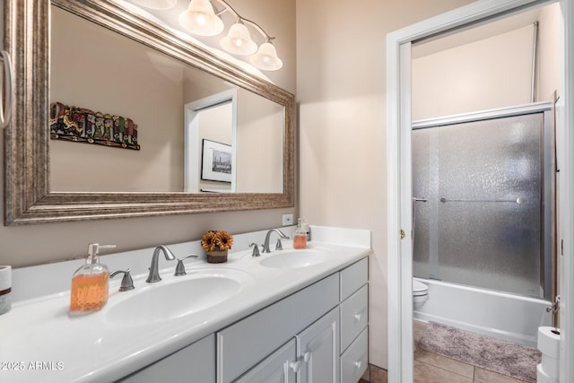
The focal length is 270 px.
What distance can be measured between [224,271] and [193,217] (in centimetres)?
30

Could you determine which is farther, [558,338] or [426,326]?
[426,326]

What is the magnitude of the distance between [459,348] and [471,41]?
2.78 meters

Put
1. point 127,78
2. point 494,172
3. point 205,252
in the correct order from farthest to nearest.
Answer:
point 494,172 > point 205,252 > point 127,78

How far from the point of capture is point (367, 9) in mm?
1628

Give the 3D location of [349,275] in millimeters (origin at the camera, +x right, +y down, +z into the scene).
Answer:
(313, 424, 1357)

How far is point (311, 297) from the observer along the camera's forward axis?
106cm

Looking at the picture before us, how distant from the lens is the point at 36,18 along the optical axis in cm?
80

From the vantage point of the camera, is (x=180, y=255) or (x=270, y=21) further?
(x=270, y=21)

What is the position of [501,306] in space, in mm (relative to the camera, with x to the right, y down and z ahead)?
(1713, 915, 2152)

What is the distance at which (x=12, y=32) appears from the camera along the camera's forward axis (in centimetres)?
76

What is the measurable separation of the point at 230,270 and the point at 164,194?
416mm

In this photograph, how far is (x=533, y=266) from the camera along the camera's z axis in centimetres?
220

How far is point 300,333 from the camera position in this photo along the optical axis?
100 cm

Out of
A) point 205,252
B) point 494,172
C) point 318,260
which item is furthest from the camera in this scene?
point 494,172

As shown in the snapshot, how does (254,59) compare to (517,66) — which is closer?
(254,59)

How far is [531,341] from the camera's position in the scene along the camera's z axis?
2006 millimetres

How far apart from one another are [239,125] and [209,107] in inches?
8.2

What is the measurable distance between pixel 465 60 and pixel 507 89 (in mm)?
487

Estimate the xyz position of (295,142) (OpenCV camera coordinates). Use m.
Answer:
(0.06, -0.34, 1.88)

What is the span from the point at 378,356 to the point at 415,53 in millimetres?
2896

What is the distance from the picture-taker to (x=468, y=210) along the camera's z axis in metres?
2.53

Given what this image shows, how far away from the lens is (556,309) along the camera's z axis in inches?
69.0
